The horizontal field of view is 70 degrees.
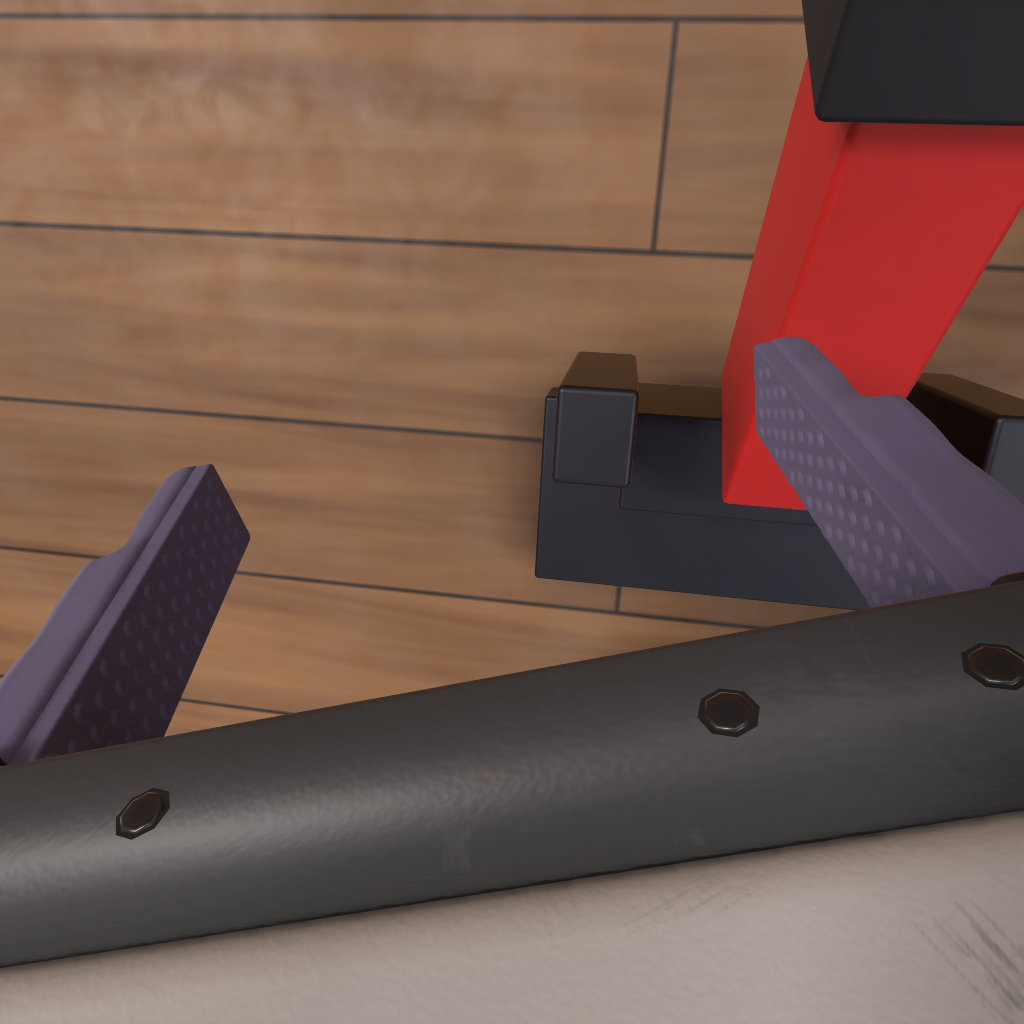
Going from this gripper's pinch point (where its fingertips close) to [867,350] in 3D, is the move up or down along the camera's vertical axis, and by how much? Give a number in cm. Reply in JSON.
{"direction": "up", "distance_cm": 2.4}

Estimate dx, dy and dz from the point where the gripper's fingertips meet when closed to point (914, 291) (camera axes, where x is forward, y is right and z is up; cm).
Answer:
(0.4, 9.1, 3.4)

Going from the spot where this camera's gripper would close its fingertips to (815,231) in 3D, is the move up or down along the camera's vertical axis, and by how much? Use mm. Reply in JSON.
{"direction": "up", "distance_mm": 43}

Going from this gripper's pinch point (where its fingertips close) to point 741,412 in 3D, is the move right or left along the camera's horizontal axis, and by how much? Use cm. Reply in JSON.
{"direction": "right", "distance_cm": 7.3}

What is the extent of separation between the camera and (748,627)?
422 mm

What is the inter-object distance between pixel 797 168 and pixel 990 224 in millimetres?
45

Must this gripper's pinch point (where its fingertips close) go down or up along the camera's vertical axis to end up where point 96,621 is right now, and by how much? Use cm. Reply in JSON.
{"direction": "down", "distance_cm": 3.0}

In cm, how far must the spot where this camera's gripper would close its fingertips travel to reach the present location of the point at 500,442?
25.8

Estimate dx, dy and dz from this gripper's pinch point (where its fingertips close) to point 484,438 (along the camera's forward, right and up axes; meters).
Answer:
(0.257, -0.010, 0.028)

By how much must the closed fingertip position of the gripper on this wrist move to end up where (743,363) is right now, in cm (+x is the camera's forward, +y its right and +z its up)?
(6.7, 7.5, 3.1)

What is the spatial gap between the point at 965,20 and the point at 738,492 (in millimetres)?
138

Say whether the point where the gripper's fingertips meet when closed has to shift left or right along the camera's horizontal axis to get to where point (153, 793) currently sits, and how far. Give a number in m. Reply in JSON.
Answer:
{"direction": "left", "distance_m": 0.026}

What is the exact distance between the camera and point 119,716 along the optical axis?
10.7 centimetres

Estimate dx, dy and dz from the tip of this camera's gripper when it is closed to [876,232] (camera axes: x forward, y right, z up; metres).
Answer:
(-0.006, 0.078, 0.042)

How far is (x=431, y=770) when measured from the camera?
0.198ft

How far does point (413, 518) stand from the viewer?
1.415 feet

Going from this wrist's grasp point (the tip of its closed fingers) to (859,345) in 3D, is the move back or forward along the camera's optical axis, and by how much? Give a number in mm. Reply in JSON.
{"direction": "forward", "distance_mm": 19}

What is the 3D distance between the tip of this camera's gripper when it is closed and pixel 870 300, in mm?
90

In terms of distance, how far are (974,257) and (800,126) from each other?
2.03 inches

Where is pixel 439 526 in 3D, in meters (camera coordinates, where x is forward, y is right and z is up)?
(0.431, -0.043, -0.009)
